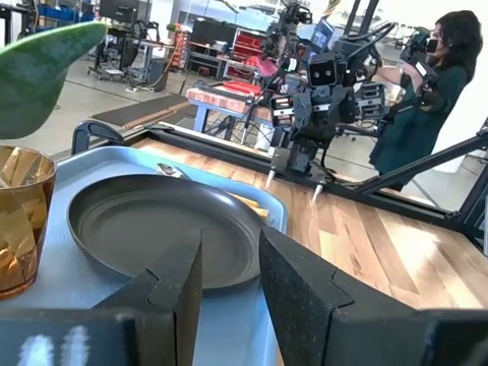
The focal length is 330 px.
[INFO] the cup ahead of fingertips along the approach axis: 127 millimeters.
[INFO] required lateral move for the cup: Left.
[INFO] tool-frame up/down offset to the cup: Down by 75 millimeters.
